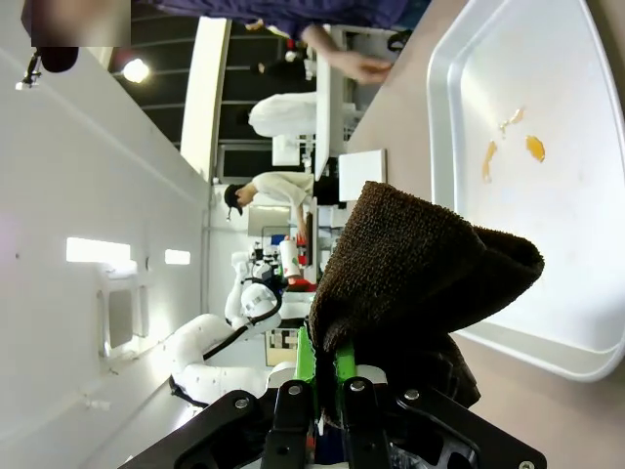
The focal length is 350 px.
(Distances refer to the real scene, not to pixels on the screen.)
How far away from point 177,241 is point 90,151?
7.141 ft

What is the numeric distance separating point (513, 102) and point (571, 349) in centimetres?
23.2

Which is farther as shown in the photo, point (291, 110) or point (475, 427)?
point (291, 110)

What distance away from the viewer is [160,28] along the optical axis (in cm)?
495.0

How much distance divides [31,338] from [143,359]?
66.53 inches

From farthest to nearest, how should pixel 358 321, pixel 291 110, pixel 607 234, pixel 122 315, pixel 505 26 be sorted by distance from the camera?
1. pixel 291 110
2. pixel 122 315
3. pixel 505 26
4. pixel 607 234
5. pixel 358 321

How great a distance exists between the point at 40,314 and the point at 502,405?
2.384 metres

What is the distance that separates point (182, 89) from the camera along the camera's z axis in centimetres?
516.0

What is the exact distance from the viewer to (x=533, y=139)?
26.8 centimetres

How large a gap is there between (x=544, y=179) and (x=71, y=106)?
2.726 metres

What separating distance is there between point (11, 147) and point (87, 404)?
1.863 m

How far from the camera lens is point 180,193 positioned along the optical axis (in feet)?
14.756

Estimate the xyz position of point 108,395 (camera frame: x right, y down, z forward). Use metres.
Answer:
(-1.681, 1.273, 2.421)

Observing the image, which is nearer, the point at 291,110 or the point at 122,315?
the point at 122,315

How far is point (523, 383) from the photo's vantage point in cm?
26.9

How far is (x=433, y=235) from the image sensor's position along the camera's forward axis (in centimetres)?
10.8

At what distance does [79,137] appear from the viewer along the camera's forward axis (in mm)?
2148

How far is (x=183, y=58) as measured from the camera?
5079 millimetres

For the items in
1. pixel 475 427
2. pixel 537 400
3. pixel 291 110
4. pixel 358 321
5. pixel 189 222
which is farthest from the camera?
pixel 189 222

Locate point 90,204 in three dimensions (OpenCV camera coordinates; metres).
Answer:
(-1.710, -0.277, 2.374)

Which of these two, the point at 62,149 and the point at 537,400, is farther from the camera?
the point at 62,149

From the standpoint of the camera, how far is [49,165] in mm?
1828

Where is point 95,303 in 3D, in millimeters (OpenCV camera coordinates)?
(-1706, 491, 2417)
